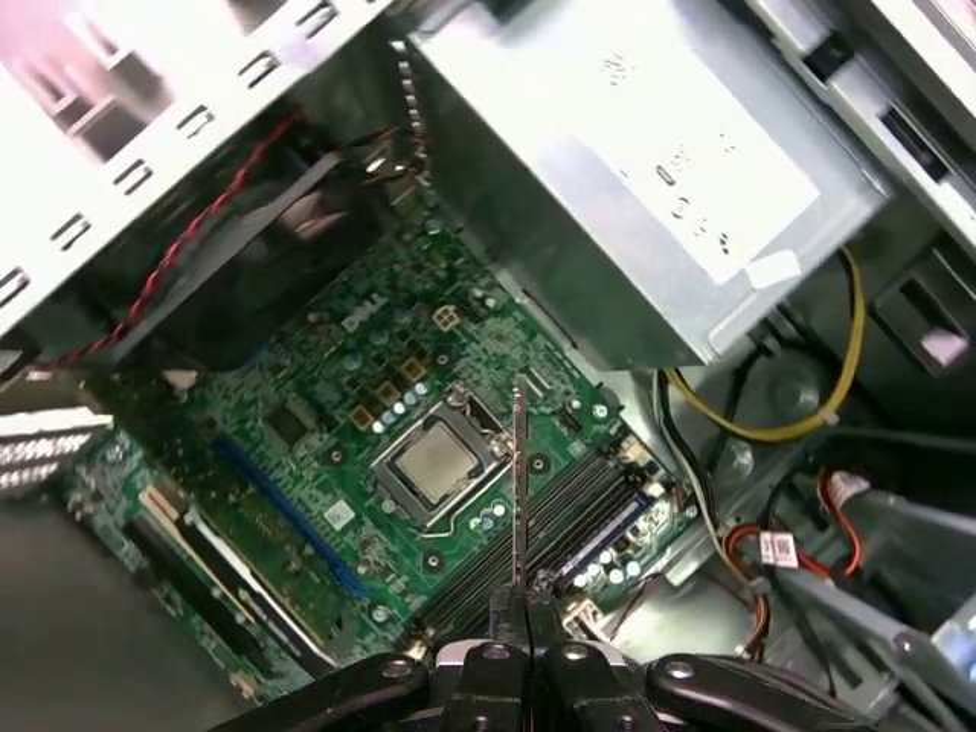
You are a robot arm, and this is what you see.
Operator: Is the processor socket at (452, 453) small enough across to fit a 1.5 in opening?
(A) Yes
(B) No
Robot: B
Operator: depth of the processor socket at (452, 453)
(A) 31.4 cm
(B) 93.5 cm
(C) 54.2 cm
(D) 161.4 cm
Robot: A
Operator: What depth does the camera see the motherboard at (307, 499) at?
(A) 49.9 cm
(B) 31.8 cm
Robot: B
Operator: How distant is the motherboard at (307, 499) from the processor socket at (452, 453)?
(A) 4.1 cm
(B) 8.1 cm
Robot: B
